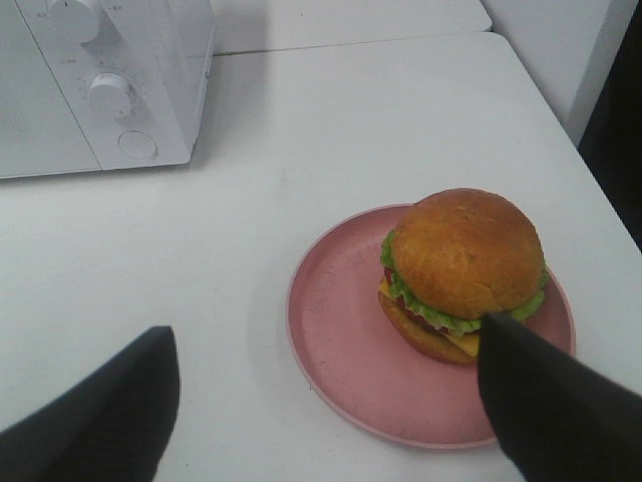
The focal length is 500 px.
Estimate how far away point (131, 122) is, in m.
0.48
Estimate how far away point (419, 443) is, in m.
0.32
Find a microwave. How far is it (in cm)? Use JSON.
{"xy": [103, 77], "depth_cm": 44.0}
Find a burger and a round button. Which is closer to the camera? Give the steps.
Burger: pixel (462, 256), depth ≈ 32.2 cm
Round button: pixel (76, 19), depth ≈ 39.2 cm
Comparison: 32.2 < 39.2
Answer: burger
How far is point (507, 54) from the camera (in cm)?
65.8
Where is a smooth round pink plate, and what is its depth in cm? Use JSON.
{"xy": [417, 401], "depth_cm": 35.3}
